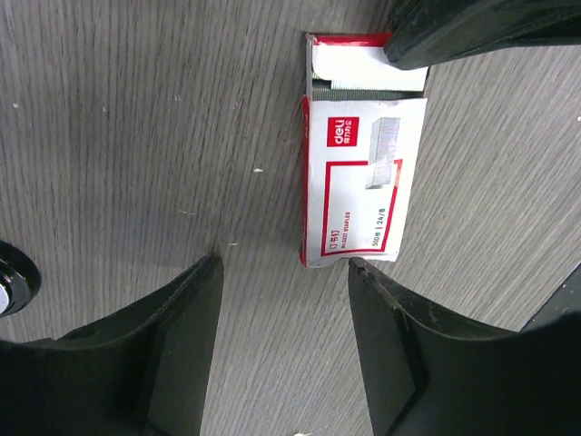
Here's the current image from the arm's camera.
How far is the surface at (x=273, y=76) from where the picture was taken, in cm? Leave out the unit. Answer: 11.4
distance from camera to the surface at (x=18, y=189), in cm? Leave out the unit. Answer: 12.4
Between the surface at (x=273, y=76) and the surface at (x=438, y=57), how far is it, in cm? Leave out the unit. Answer: 4.9
